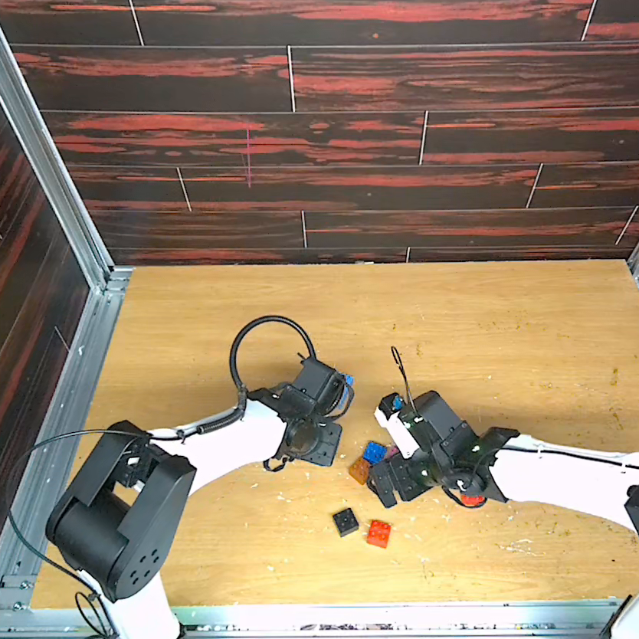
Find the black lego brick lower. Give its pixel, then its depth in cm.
(344, 520), 86.8 cm
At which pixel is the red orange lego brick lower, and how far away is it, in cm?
(378, 534), 85.7 cm
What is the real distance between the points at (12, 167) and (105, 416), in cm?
45.9
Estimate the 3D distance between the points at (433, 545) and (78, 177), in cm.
91.9
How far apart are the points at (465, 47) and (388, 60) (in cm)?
11.9
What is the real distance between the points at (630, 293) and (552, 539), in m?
0.60
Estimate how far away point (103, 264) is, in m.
1.23
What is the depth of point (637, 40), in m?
0.87
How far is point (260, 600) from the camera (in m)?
0.83
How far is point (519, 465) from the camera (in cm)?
60.9
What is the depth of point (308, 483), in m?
0.93
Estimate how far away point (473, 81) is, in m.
0.91
